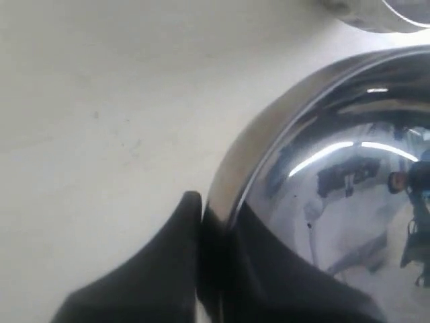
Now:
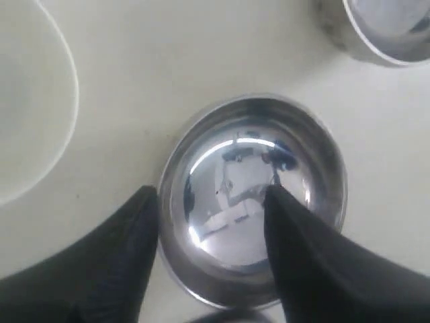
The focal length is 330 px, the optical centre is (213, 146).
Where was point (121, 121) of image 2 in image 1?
[65, 86]
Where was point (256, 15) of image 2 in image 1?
out of view
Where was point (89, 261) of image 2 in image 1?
on the gripper
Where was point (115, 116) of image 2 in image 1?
[56, 79]
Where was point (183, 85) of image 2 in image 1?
[150, 39]
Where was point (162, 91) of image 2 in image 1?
[122, 47]
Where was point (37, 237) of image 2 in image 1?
out of view
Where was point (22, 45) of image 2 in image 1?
out of view
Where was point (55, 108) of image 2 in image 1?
out of view
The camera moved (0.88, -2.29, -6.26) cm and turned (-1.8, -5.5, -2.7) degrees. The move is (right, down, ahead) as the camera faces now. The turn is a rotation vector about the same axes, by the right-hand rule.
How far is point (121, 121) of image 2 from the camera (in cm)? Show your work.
Match in image 1: (65, 86)
Lens distortion: small
Without the rotation = (65, 86) rotated by (1.8, 5.5, 2.7) degrees = (104, 72)
Parallax in y = 72 - 121 = -49 px
Pixels from centre = 72 - 146 = -74 px
Depth = (focal length × move down - pixels from centre × move ahead) / parallax = (330 × (-2.29) - (-74) × (-6.26)) / (-49) = (-755.7 - 463.24) / (-49) = -1218.94 / (-49) = 24.9 cm
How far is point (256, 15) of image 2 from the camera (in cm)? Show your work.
Match in image 1: out of view, so can't triangulate
Depth by eye ≈ 28.1 cm
